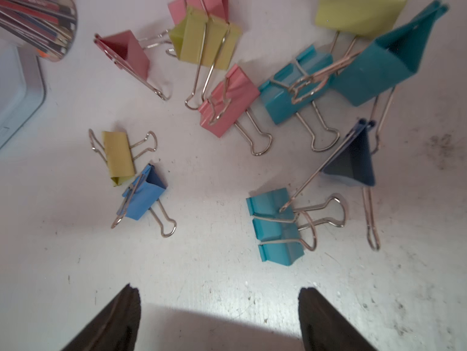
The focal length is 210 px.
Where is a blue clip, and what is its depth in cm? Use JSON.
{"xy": [390, 60], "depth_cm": 10.4}
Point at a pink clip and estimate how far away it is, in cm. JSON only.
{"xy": [243, 93], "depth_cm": 16.5}
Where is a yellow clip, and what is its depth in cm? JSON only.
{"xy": [367, 18], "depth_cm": 13.6}
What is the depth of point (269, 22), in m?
0.174
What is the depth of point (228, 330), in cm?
18.5
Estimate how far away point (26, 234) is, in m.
0.312
